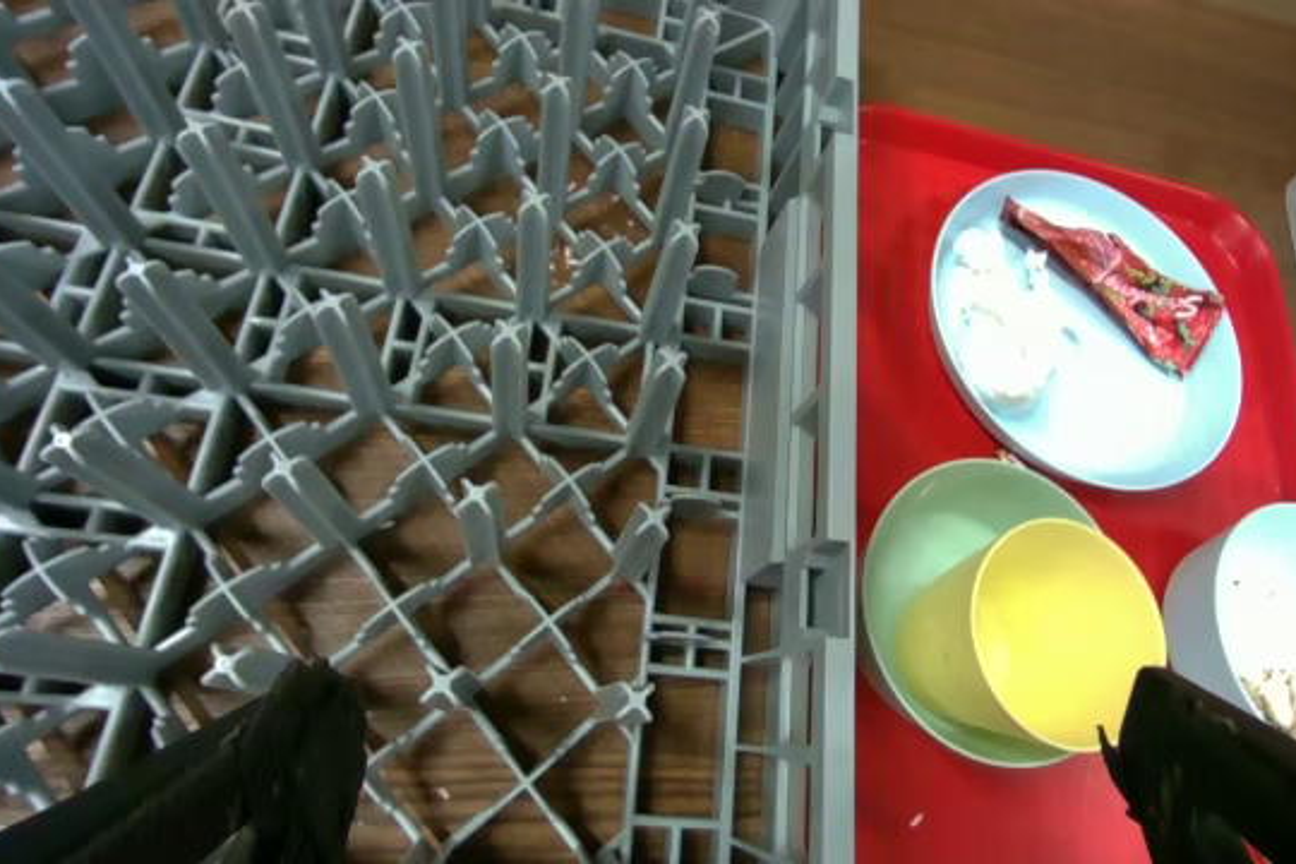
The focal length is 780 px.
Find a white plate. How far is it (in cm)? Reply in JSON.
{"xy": [1122, 428], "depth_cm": 40.5}
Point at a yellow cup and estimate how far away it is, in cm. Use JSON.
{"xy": [1033, 632], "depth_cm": 31.5}
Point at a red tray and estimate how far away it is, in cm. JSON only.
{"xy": [946, 807], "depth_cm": 31.7}
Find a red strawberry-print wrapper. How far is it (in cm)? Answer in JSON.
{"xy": [1165, 310], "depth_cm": 42.7}
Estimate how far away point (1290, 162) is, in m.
0.532
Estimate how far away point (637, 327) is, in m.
0.340
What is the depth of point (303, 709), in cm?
8.4
